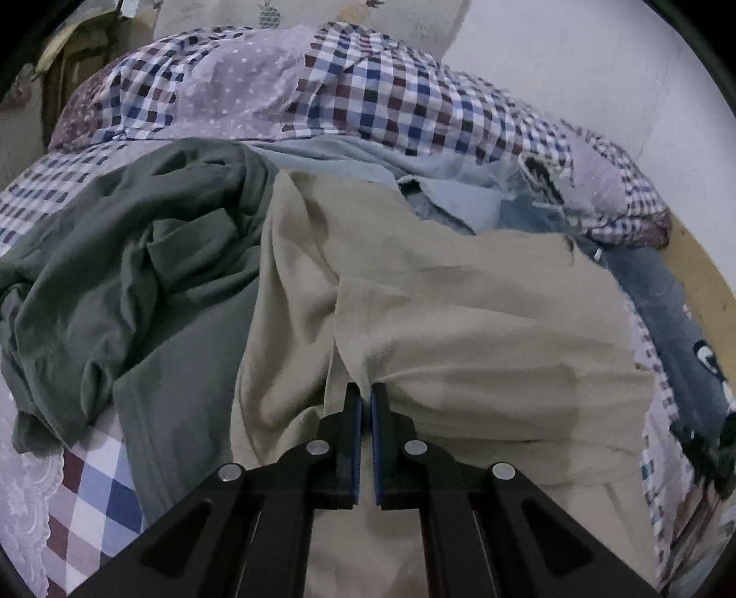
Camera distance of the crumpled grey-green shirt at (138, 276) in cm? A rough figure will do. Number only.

13

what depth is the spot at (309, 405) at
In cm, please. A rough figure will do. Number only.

14

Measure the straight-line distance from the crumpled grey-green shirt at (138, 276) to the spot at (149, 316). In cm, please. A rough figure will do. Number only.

3

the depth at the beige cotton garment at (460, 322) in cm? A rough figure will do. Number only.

15

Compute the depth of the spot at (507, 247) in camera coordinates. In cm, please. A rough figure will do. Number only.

25

